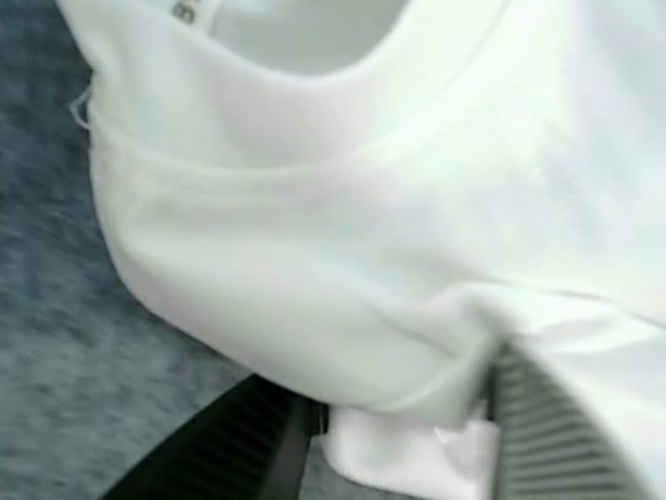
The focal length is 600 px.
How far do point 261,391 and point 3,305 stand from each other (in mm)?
51

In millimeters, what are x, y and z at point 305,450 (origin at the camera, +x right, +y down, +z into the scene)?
(-5, 39, 118)

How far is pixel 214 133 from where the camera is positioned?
100mm

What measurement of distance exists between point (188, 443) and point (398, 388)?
0.04 m

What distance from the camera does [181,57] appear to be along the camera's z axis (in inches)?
3.79

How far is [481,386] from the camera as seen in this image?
115 mm

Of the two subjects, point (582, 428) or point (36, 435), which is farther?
point (36, 435)

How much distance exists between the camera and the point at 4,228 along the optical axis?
4.33 inches

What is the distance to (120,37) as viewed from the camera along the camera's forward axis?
9.5 cm

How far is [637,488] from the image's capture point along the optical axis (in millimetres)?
82

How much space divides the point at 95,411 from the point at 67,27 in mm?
72

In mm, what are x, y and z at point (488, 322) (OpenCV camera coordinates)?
(29, 14, 113)

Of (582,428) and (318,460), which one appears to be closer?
(582,428)

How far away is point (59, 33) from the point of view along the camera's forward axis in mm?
98

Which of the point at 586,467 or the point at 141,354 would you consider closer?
the point at 586,467

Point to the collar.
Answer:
[331, 92]

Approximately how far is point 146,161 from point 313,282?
3.4 centimetres

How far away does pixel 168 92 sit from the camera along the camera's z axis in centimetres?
9.8
